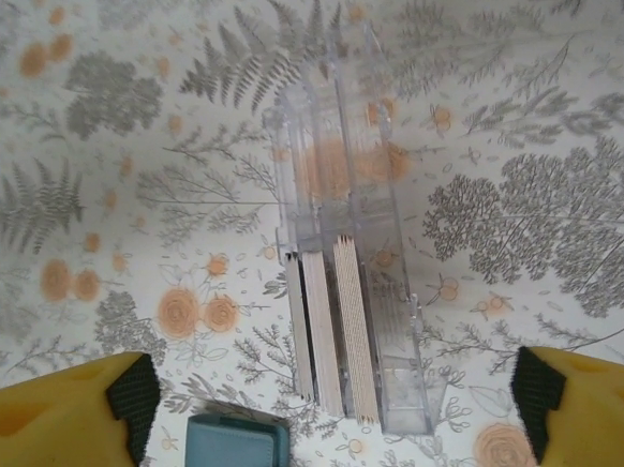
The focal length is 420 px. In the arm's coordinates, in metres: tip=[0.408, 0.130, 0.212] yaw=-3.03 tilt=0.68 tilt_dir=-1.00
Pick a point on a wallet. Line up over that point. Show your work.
Wallet: at (221, 440)
Spot straight below the gripper: (433, 305)
Offset right in the image ≈ -0.155 m
Offset up in the image ≈ -0.096 m
Image right, in the arm's axes = (cos(yaw), sin(yaw)) = (cos(-3.03), sin(-3.03)) = (-0.994, -0.111)
Image up, in the arm's axes = (-sin(yaw), cos(yaw)) = (0.111, -0.994)
Move = offset right × image right + offset up × image up = -0.155 × (-0.994, -0.111) + (-0.096) × (0.111, -0.994) = (0.143, 0.113) m
New position = tip + move = (0.408, 0.130) + (0.143, 0.113) = (0.551, 0.243) m
Length of the move = √(0.143² + 0.113²) = 0.182 m
Already lined up (within 0.02 m)? 0.182 ≥ 0.02, so no
